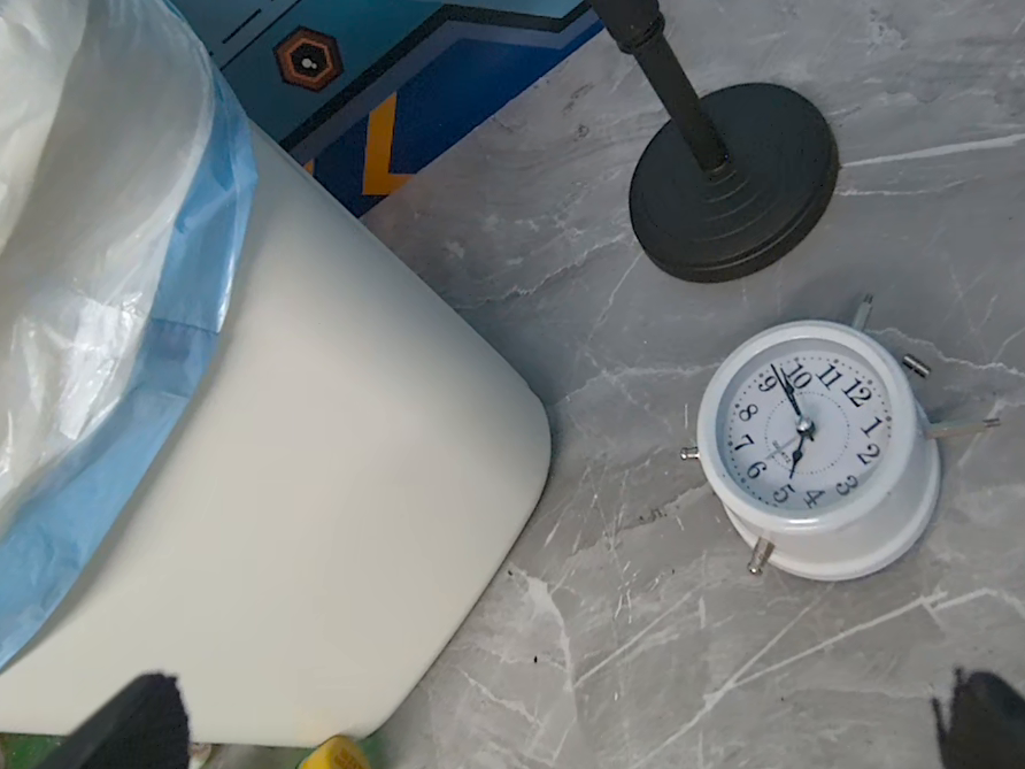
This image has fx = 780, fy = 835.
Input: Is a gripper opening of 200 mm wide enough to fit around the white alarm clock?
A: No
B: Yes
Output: B
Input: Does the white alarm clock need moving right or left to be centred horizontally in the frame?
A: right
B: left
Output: B
